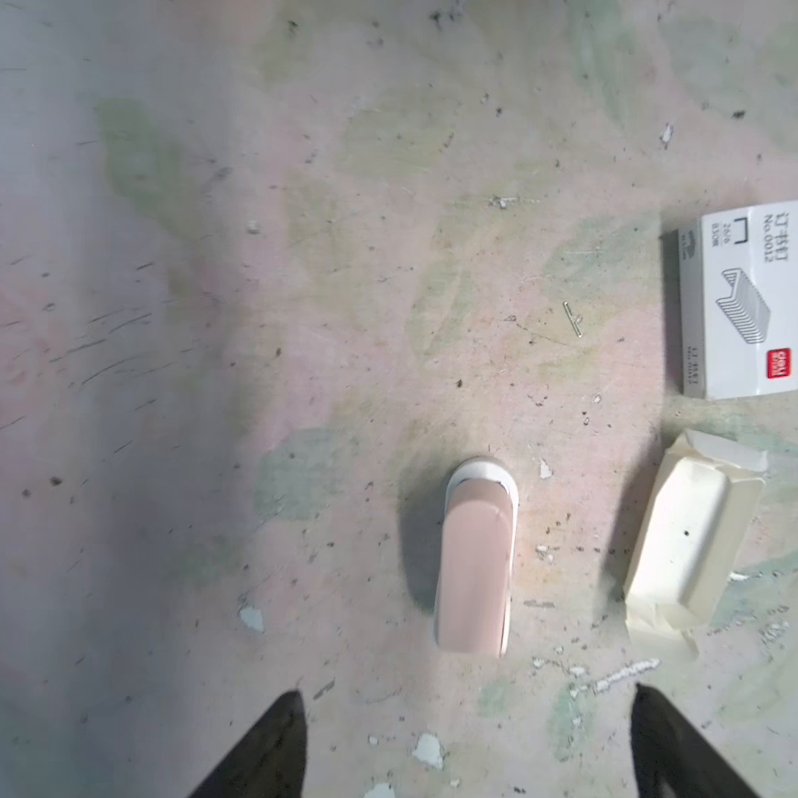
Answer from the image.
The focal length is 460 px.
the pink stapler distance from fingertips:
6.1cm
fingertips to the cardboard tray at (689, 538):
11.0cm
